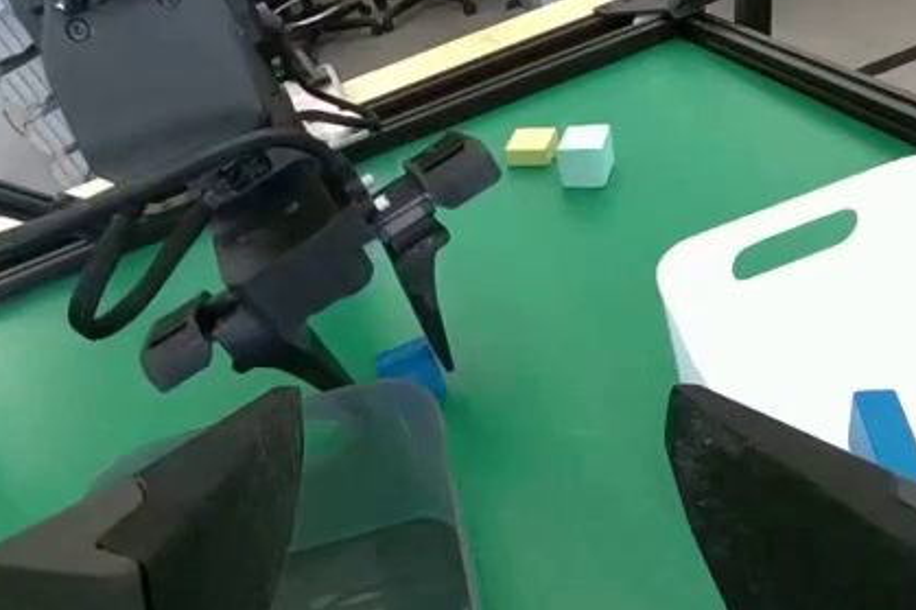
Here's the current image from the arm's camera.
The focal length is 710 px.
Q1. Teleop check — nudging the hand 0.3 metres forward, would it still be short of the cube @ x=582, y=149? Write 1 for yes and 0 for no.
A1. 1

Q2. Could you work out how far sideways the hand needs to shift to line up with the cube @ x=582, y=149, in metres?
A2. right by 0.096 metres

